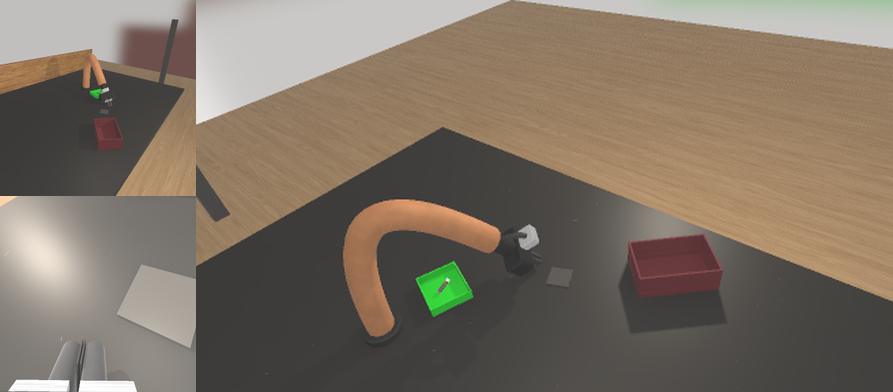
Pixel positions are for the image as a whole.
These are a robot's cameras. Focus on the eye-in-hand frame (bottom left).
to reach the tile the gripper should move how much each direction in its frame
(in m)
Right 0.064 metres; up 0.033 metres; forward 0.017 metres
